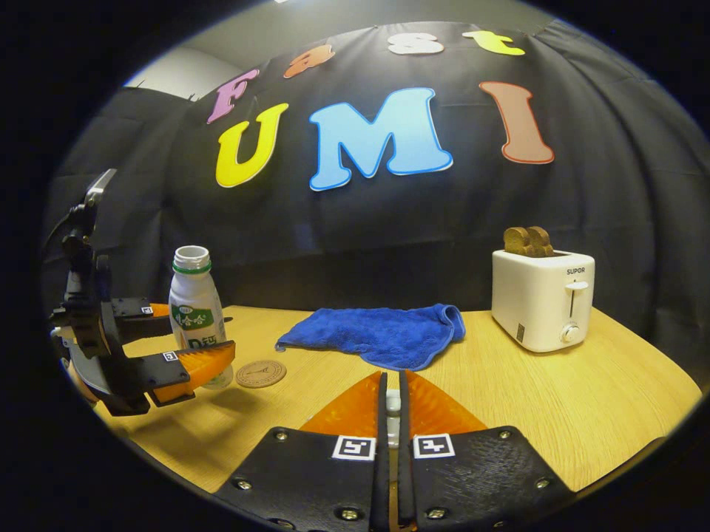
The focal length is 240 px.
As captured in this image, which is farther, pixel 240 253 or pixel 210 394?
pixel 240 253

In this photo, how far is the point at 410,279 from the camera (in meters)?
0.581

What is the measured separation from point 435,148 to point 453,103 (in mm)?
196

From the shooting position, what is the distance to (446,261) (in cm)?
54.8

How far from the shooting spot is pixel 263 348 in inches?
17.45

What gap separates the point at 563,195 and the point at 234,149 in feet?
3.427

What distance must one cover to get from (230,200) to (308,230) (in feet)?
1.087

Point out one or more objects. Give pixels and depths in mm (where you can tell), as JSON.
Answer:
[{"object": "round brown coaster", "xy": [260, 373], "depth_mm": 328}, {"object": "bottle", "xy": [197, 318], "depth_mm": 182}, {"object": "wooden table", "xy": [577, 398]}, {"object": "blue cloth", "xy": [376, 335], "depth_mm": 420}, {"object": "white toaster", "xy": [543, 300], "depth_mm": 253}]

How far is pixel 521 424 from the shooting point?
0.461ft

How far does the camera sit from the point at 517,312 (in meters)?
0.323

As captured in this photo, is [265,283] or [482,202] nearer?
[482,202]

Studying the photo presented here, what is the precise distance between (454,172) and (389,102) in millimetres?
311

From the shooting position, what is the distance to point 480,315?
0.511 metres

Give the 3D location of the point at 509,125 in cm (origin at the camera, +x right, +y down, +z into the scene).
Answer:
(40.6, -45.3, 43.3)

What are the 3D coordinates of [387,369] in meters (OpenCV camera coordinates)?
(0.045, 0.180, 0.326)

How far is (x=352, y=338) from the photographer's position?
42.1cm

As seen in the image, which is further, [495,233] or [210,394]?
[495,233]

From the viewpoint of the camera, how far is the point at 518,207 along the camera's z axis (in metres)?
0.474
